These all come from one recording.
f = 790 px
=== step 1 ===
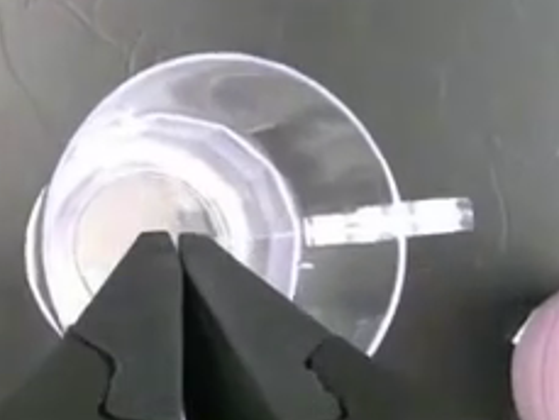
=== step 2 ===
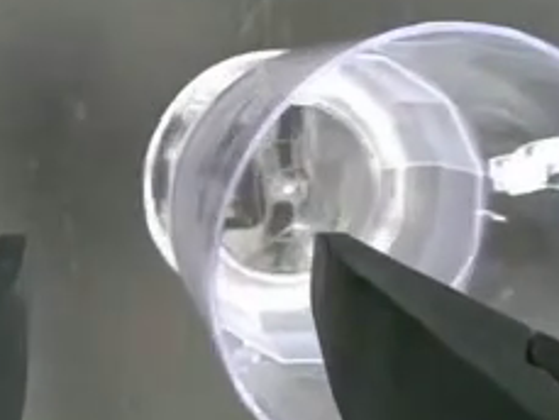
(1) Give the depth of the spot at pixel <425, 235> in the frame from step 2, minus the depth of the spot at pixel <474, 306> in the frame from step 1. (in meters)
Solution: -0.083 meters
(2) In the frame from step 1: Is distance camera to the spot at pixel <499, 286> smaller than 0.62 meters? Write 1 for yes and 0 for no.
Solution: 1
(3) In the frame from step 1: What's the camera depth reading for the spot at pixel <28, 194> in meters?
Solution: About 0.228 meters
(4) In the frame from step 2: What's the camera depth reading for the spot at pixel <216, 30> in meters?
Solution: About 0.202 meters
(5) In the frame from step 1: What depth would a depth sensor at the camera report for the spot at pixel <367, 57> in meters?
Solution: About 0.276 meters
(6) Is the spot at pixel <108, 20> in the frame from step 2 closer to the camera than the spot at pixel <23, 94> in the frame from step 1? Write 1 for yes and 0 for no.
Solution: 1
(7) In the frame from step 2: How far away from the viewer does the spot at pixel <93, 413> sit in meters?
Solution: About 0.209 meters
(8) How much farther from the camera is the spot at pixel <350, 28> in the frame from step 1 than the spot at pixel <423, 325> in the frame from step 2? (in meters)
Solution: 0.193 meters
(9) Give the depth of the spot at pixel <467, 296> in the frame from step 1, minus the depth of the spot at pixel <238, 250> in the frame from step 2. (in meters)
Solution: 0.072 meters
